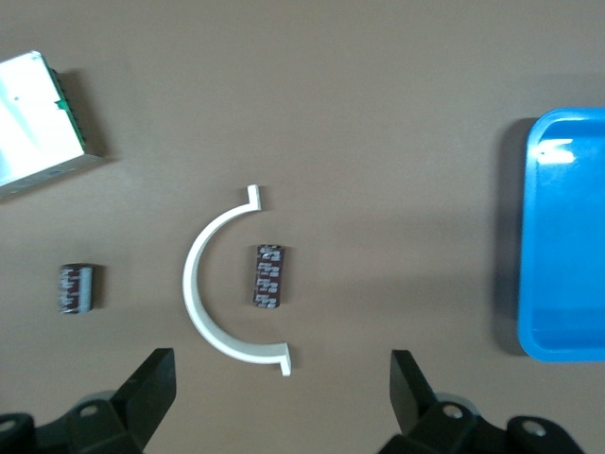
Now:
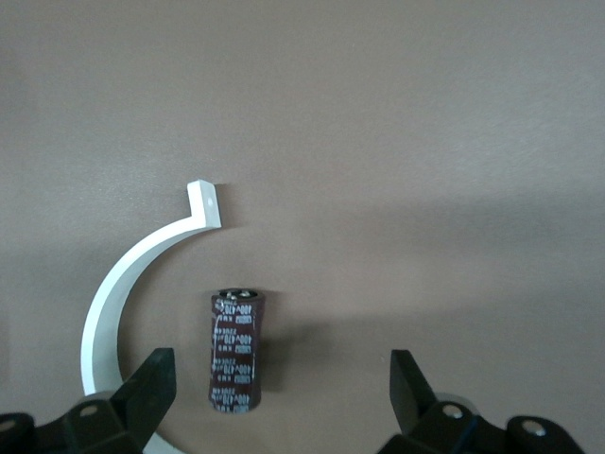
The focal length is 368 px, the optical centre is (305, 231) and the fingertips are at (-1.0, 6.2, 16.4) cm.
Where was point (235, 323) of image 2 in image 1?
[271, 260]
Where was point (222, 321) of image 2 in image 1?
[264, 258]
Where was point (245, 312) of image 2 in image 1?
[276, 254]
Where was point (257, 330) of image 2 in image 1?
[282, 264]
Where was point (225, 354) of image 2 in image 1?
[264, 276]
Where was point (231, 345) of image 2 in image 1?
[268, 272]
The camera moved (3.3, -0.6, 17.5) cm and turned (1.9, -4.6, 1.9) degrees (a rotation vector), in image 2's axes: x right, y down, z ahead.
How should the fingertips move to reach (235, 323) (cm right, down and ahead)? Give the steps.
In image 1: (271, 260)
Lens distortion: small
With the camera's turn undone = (271, 260) rotated by (-1.9, 4.6, -1.9) degrees = (302, 273)
Disparity in x = 302 - 235 = 67 px
Pixels from centre = 302 - 305 = -3 px
Depth = (focal length * move right - pixels from centre * move ahead) / disparity = (368 * 3.3 - (-3) * 17.5) / 67 = (1214.4 - (-52.5)) / 67 = 1266.9 / 67 = 18.9 cm
Right of the camera = (x - centre x) * depth / focal length = (235 - 305) * 18.9 / 368 = -3.6 cm
Down from the camera = (y - centre y) * depth / focal length = (323 - 231) * 18.9 / 368 = 4.7 cm
From the fingertips = (right, down, depth) - fingertips = (-3.6, 4.7, 18.9) - (-1.0, 6.2, 16.4) = (-2.6, -1.5, 2.5) cm
Would closing now pinch that exact spot? no
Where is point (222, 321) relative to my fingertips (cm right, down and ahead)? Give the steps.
In image 1: (264, 258)
Lens distortion: small
With the camera's turn undone = (264, 258) rotated by (-1.9, 4.6, -1.9) degrees = (295, 271)
Disparity in x = 295 - 222 = 73 px
Pixels from centre = 295 - 305 = -10 px
Depth = (focal length * move right - pixels from centre * move ahead) / disparity = (368 * 3.3 - (-10) * 17.5) / 73 = (1214.4 - (-175)) / 73 = 1389.4 / 73 = 19.0 cm
Right of the camera = (x - centre x) * depth / focal length = (222 - 305) * 19.0 / 368 = -4.3 cm
Down from the camera = (y - centre y) * depth / focal length = (321 - 231) * 19.0 / 368 = 4.6 cm
From the fingertips = (right, down, depth) - fingertips = (-4.3, 4.6, 19.0) - (-1.0, 6.2, 16.4) = (-3.3, -1.6, 2.6) cm
Would closing now pinch that exact spot? no
